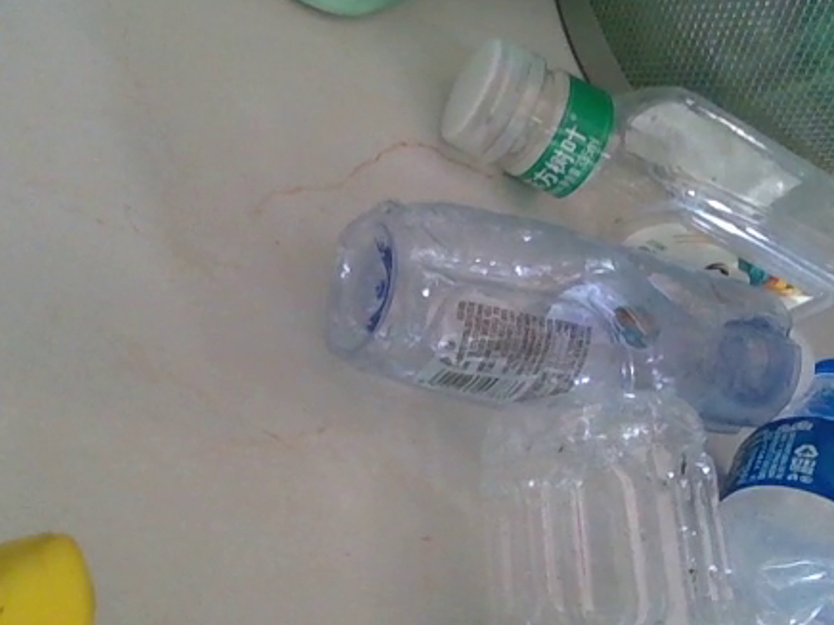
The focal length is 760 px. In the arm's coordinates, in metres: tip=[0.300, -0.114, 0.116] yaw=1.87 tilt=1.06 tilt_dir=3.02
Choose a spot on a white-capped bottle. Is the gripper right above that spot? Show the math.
White-capped bottle: pixel (574, 140)
Spot straight below the gripper: (197, 618)
Offset right in the image ≈ 0.090 m
Offset up in the image ≈ 0.146 m
Image right, in the arm's axes = (cos(yaw), sin(yaw)) = (cos(1.87), sin(1.87)) = (-0.295, 0.956)
Image up, in the arm's axes = (-sin(yaw), cos(yaw)) = (-0.956, -0.295)
Move = offset right × image right + offset up × image up = 0.090 × (-0.295, 0.956) + 0.146 × (-0.956, -0.295) = (-0.166, 0.043) m
New position = tip + move = (0.300, -0.114) + (-0.166, 0.043) = (0.134, -0.071) m
Distance to move = √((-0.166)² + 0.043²) = 0.171 m
Lined up (within 0.02 m)? 0.171 ≥ 0.02, so no
